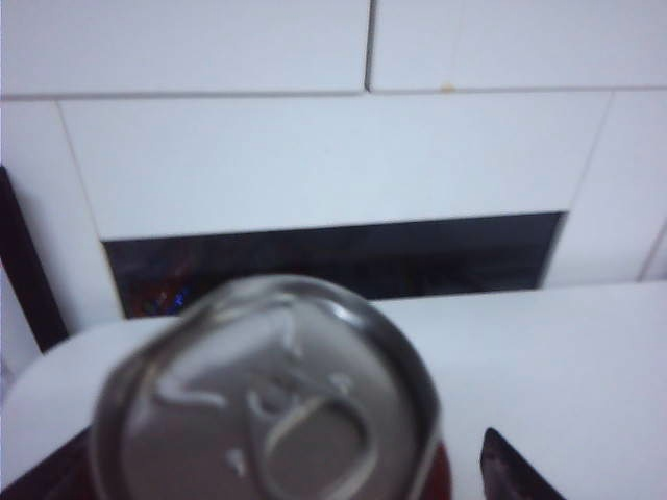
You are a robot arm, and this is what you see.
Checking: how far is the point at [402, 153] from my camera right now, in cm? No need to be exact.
23

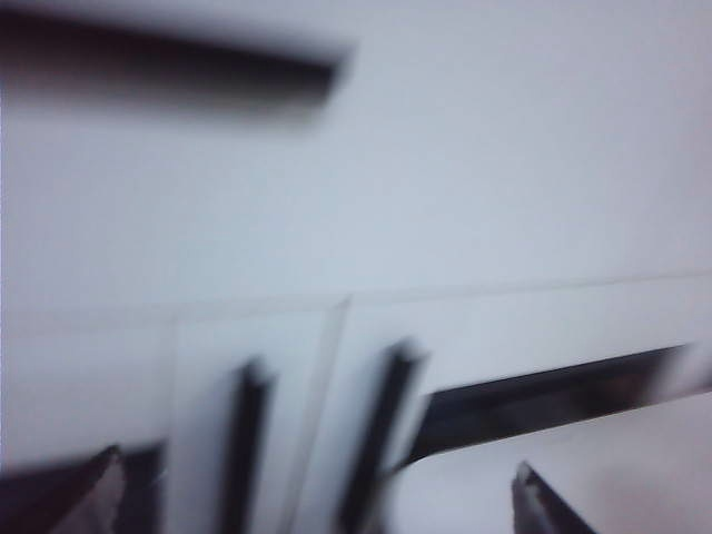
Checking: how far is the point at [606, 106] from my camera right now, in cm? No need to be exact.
22

